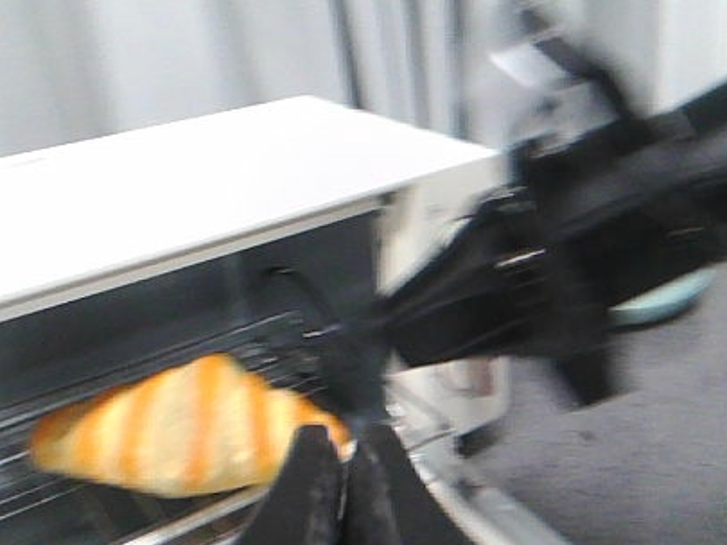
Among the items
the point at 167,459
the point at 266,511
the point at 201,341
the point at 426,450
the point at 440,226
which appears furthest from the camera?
the point at 201,341

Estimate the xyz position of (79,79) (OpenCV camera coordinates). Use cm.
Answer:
(-21.0, -14.3, 64.9)

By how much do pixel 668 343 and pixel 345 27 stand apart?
37.3cm

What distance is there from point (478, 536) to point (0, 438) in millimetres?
288

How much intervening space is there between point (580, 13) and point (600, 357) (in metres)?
0.737

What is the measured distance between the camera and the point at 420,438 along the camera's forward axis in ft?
1.701

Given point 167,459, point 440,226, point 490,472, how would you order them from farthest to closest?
1. point 490,472
2. point 440,226
3. point 167,459

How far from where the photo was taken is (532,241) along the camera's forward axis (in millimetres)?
309

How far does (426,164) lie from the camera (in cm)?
46.3

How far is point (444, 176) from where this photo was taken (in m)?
0.456

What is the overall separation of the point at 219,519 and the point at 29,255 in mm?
176

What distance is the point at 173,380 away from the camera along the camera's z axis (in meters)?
0.435

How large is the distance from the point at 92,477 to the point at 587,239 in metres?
0.272

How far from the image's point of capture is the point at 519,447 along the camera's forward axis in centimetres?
57.8

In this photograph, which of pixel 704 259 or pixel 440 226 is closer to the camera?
pixel 704 259

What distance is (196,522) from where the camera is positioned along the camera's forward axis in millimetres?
469

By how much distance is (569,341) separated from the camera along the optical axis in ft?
0.998

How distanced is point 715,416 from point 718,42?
0.627 meters

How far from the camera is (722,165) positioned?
28.3cm

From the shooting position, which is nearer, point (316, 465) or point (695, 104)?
point (316, 465)

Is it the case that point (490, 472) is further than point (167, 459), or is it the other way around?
point (490, 472)

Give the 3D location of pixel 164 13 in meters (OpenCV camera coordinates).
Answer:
(-0.145, -0.189, 0.637)

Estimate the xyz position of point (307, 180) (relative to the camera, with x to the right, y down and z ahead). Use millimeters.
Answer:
(-29, -48, 455)
